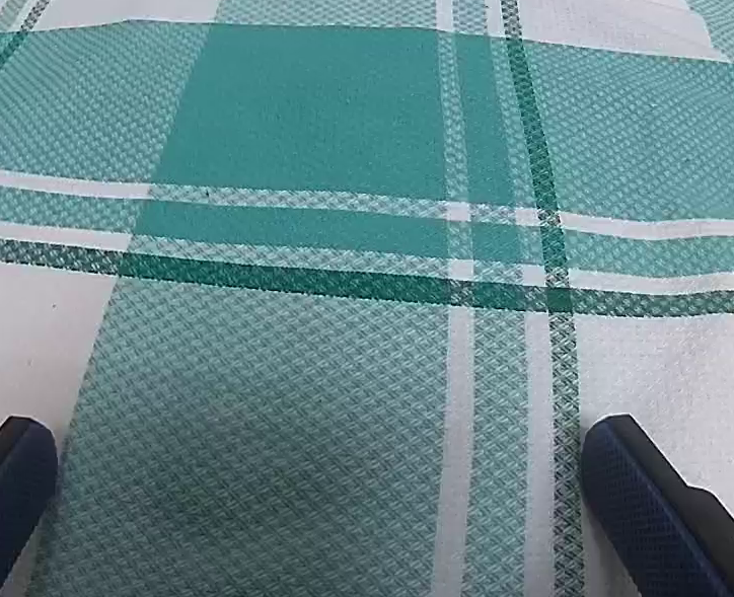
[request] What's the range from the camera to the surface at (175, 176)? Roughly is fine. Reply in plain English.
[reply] 151 mm or so.
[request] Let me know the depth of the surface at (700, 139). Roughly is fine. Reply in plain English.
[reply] About 162 mm.
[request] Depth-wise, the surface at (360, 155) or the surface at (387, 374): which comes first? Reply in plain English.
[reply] The surface at (387, 374) sits closer.
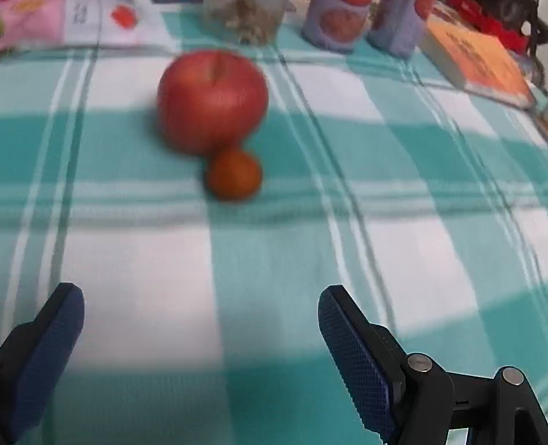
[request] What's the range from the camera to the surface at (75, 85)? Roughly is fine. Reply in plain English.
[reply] 230 mm or so.
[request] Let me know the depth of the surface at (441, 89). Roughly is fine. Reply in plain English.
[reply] About 375 mm.
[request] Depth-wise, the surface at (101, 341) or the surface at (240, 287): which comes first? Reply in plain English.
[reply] The surface at (101, 341) sits closer.
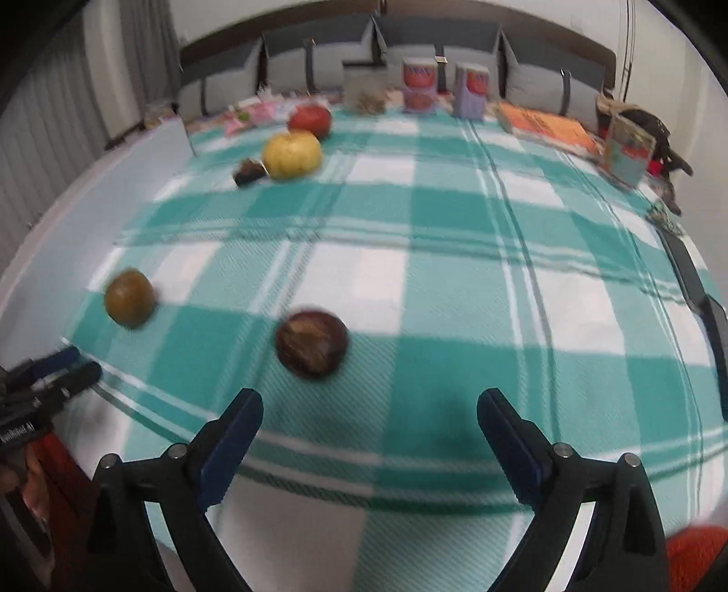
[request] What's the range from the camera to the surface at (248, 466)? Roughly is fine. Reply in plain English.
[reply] 122 mm or so.
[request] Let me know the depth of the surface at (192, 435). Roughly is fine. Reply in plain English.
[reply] About 131 mm.
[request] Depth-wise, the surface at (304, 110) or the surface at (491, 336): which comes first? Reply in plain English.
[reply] The surface at (491, 336) sits closer.
